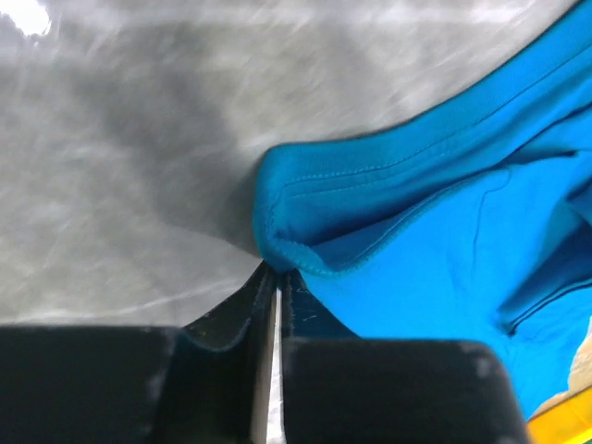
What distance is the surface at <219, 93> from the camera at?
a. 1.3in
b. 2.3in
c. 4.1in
c.
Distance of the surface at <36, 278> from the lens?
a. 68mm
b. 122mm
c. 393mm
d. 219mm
b.
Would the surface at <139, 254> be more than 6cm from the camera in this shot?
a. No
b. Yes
b.
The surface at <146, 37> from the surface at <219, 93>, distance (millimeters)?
23mm
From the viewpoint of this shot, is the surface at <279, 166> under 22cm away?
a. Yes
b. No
a.
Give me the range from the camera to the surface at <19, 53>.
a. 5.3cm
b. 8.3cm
b.
